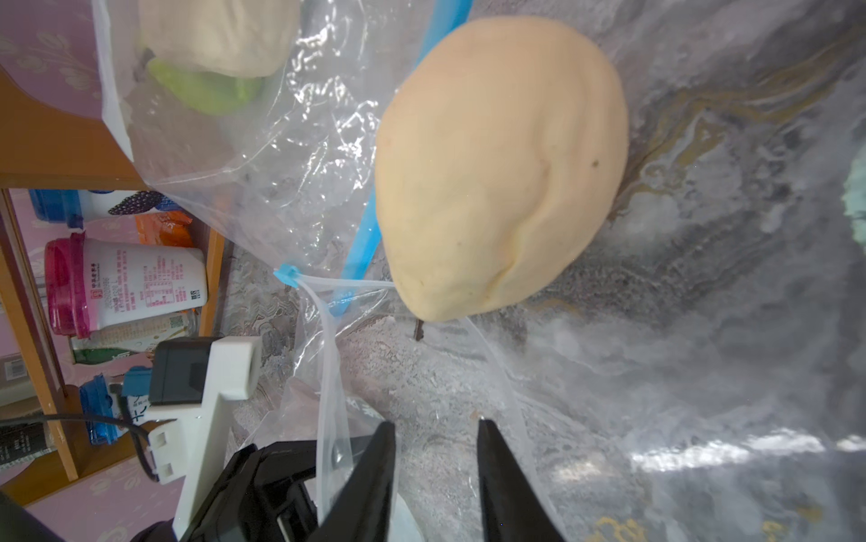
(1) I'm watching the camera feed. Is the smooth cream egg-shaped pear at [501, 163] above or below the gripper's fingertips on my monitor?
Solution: above
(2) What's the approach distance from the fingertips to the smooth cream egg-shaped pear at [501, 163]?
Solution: 16 mm
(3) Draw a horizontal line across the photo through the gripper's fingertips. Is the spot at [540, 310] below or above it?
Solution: above
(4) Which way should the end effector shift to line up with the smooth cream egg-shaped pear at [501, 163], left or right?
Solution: right
